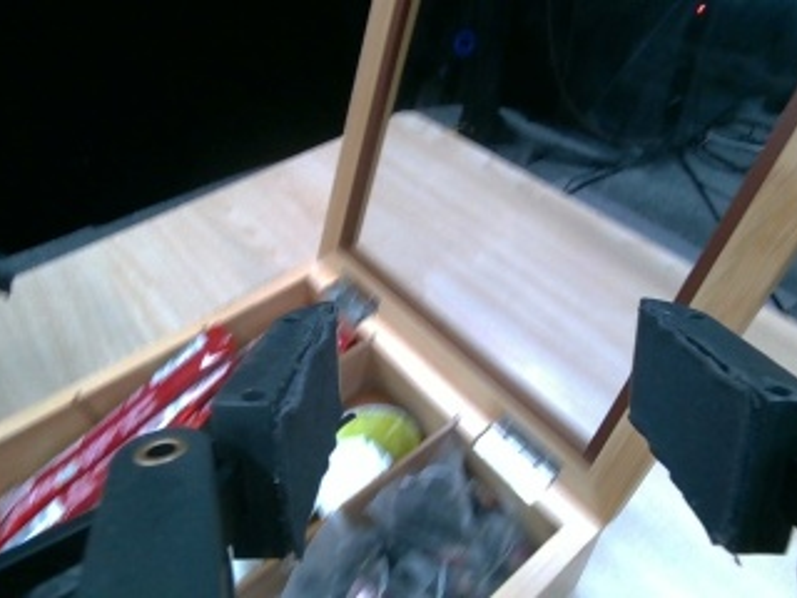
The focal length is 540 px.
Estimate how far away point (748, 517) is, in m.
0.072
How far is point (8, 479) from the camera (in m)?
0.275
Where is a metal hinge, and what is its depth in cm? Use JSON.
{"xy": [526, 467], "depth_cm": 24.4}
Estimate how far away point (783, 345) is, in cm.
38.0
